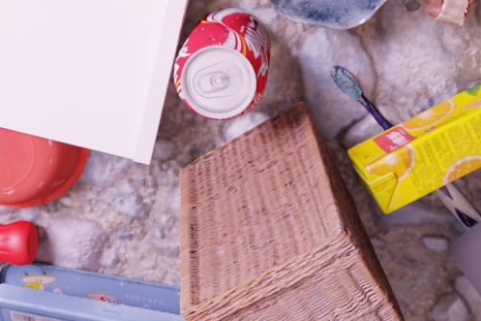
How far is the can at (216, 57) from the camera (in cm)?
64.0
